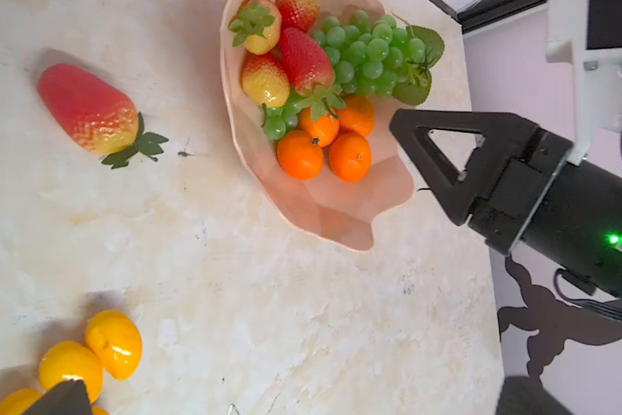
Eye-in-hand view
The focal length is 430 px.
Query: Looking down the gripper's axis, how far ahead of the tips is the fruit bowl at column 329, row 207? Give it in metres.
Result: 0.268
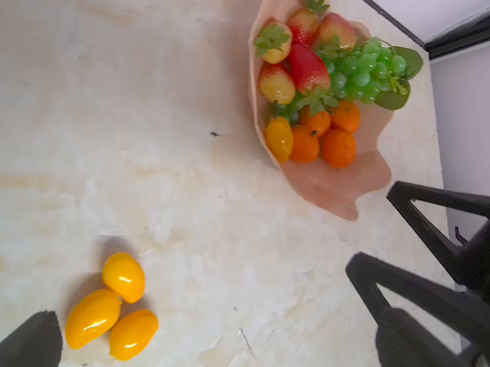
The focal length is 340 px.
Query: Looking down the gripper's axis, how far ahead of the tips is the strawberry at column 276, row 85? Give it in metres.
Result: 0.271
